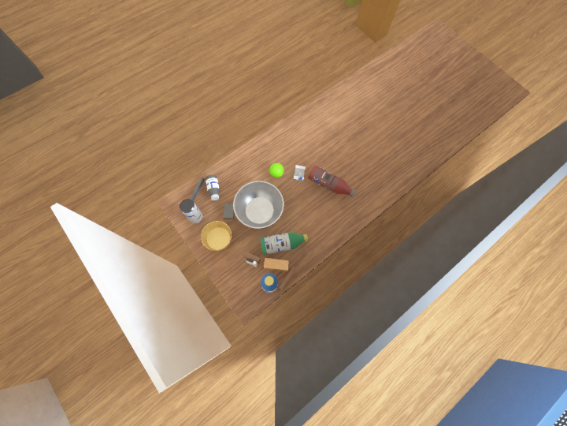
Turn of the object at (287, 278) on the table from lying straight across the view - 56 degrees
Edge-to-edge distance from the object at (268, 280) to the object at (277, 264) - 2.5 cm
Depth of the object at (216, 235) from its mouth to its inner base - 4.6 cm
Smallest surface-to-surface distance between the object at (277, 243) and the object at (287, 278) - 6.1 cm
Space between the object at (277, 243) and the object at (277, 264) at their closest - 1.2 cm
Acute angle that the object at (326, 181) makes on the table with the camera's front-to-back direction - 64 degrees
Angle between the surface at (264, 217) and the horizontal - 1 degree
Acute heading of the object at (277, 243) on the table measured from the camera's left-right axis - 11 degrees
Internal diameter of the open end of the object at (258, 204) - 18.3 cm
